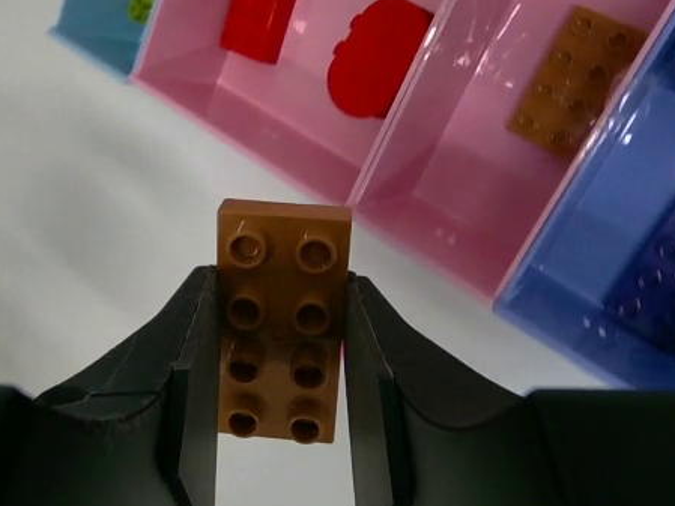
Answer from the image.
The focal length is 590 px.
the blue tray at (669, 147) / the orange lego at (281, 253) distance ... 20.8 centimeters
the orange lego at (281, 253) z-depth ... 14.0 centimeters
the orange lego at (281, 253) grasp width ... 2.2 centimeters
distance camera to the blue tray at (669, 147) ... 25.8 centimeters
